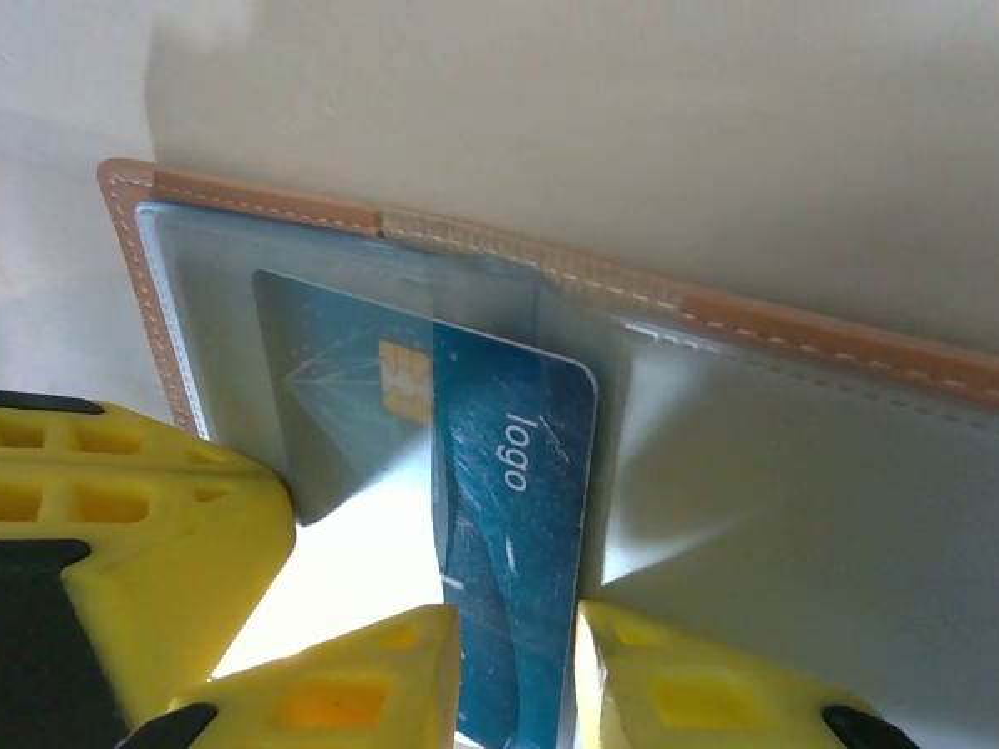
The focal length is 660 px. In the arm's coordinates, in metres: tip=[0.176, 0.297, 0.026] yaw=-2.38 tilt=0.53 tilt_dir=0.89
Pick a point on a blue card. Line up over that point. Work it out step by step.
Blue card: at (513, 502)
Where the gripper would land: (538, 609)
Error right in the image: about -0.004 m
Error up in the image: about 0.019 m
Image right, in the arm's axes = (cos(yaw), sin(yaw)) = (cos(-2.38), sin(-2.38)) = (-0.724, -0.690)
Image up, in the arm's axes = (-sin(yaw), cos(yaw)) = (0.690, -0.724)
Move = error right * image right + error up * image up = -0.004 * (-0.724, -0.690) + 0.019 * (0.690, -0.724) = (0.016, -0.011) m
New position = tip + move = (0.176, 0.297) + (0.016, -0.011) = (0.192, 0.286) m
Distance to move = sqrt(0.016^2 + (-0.011)^2) = 0.019 m
Lined up before moving (within 0.02 m)? 0.019 < 0.02, so yes
